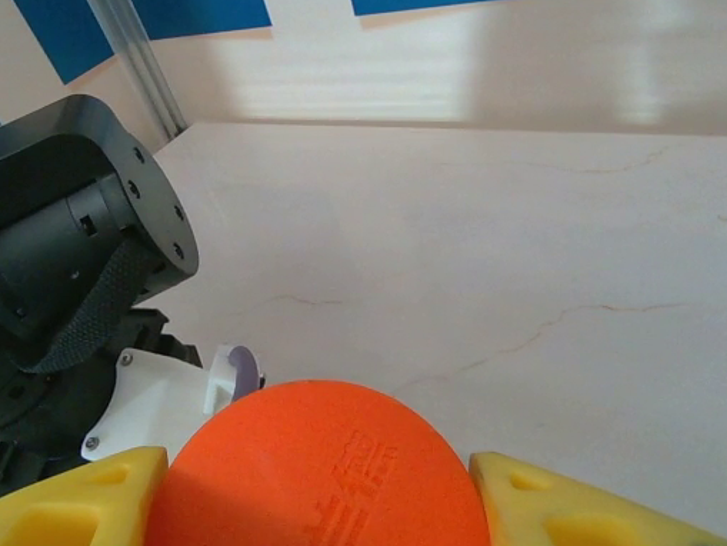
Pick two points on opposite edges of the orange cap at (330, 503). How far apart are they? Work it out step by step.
Actual span: about 4.7 cm
Opposite edges: (153, 503), (480, 503)
Span in the image = 480 - 153 = 327 px
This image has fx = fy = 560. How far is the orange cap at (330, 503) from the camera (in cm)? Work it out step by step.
Distance = focal length * actual span / span in the image = 560 * 4.7 / 327 = 8.0 cm
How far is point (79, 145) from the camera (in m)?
0.166
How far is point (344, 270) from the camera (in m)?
0.497
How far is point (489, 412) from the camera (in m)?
0.349
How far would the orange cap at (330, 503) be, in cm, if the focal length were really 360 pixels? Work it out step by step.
Distance = focal length * actual span / span in the image = 360 * 4.7 / 327 = 5.2 cm
